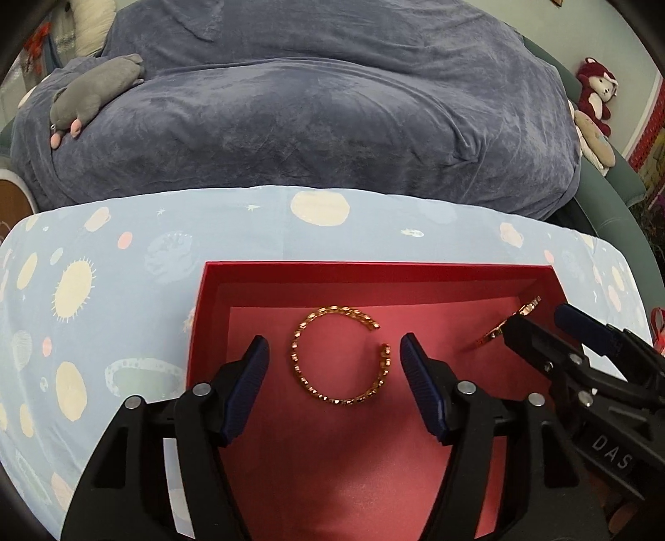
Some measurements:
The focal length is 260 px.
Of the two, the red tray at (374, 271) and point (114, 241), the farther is point (114, 241).
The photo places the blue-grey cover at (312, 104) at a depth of 503 millimetres.
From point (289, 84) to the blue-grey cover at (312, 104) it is 100 millimetres.
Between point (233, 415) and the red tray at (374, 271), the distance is 97 millimetres.
